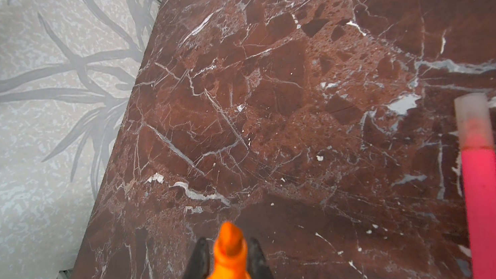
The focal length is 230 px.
Input: Does forward motion of 100 millimetres put the gripper's fingertips on the near side of the point level with the short translucent pinkish pen cap at <472, 108>? Reply YES or NO.
Output: NO
Input: In the camera image, which side of the short translucent pinkish pen cap at <472, 108> is the hand on: right or left?
Output: left
